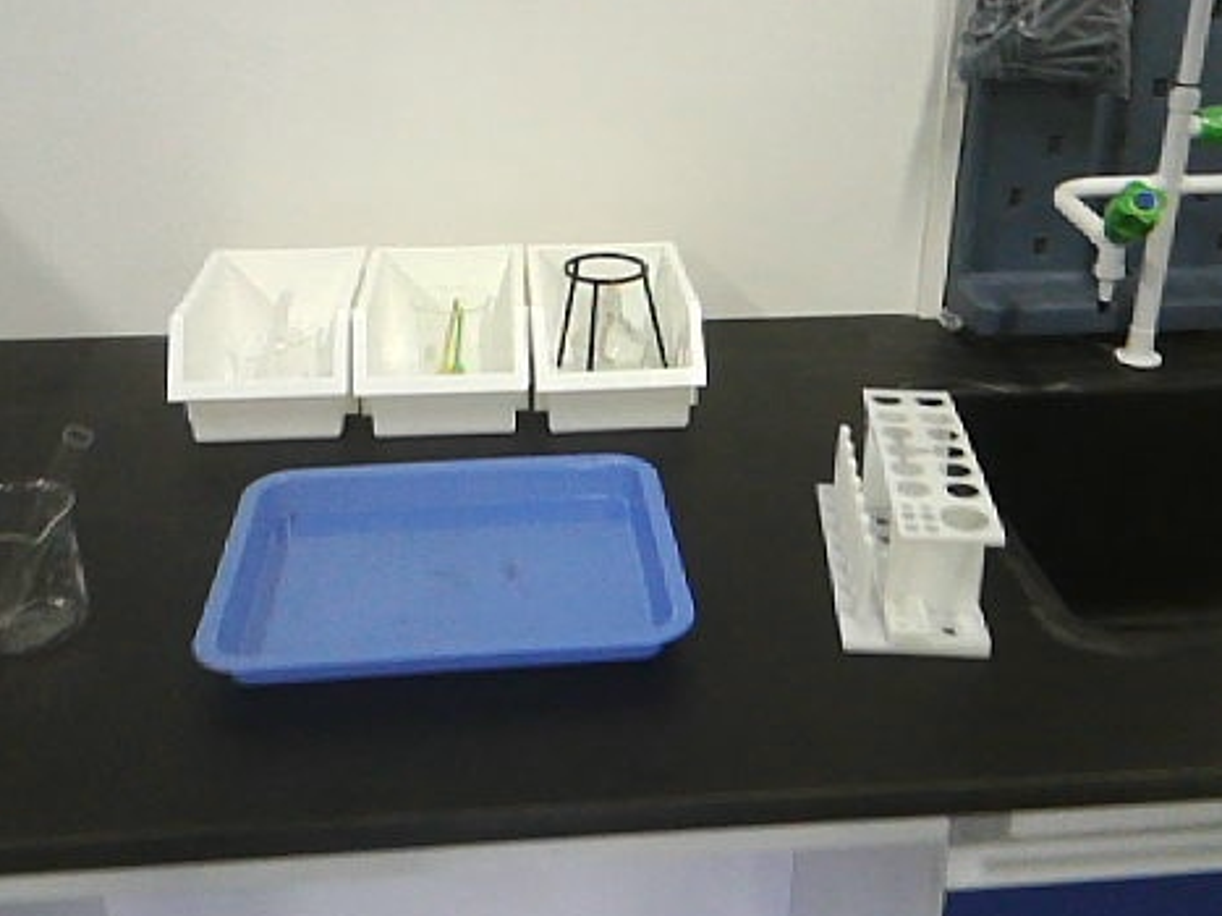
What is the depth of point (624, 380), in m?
1.173
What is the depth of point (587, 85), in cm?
133.3
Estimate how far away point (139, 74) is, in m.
1.310
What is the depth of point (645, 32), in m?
1.316
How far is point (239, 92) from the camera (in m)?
1.321
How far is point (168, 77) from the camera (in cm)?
131.4
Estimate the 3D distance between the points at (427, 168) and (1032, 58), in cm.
62.4
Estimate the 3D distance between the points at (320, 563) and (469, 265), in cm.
44.5
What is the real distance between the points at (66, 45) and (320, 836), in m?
0.888
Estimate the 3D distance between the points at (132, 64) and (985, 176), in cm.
89.2
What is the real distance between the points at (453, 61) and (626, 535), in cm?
57.9
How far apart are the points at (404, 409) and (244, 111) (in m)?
0.390
